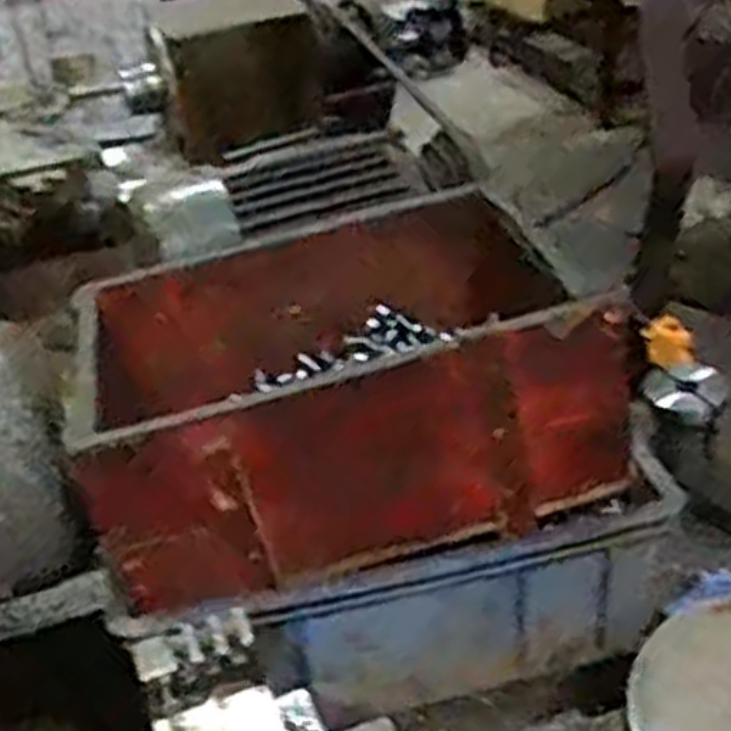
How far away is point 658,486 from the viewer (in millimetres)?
787

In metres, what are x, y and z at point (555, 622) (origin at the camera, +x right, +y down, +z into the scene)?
(0.141, 0.191, 0.809)

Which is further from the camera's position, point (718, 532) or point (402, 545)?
point (718, 532)

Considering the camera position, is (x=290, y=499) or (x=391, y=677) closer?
(x=290, y=499)

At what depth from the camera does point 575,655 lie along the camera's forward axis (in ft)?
2.724

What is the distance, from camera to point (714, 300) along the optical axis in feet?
8.815

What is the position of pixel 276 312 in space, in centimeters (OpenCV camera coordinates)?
(-7.3, -4.3, 89.7)

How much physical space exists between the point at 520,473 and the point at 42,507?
1.037 feet

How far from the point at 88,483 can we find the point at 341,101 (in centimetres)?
89.1

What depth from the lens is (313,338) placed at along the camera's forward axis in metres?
0.903

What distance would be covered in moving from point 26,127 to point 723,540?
945 millimetres

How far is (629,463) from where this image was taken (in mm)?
761

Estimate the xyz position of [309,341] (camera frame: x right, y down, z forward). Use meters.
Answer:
(-0.046, -0.020, 0.907)

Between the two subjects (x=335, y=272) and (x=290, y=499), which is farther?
(x=335, y=272)

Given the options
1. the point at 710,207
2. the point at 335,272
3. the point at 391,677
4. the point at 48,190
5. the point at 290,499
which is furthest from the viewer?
the point at 710,207

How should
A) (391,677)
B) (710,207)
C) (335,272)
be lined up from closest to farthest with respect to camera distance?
1. (391,677)
2. (335,272)
3. (710,207)

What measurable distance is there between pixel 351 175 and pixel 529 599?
18.36 inches

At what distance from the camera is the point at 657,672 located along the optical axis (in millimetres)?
635

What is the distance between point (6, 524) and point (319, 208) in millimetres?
474

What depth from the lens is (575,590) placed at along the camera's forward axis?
31.45 inches

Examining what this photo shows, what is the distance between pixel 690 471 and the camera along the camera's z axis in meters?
0.962

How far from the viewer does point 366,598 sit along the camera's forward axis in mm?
761

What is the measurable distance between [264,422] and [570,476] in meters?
0.212
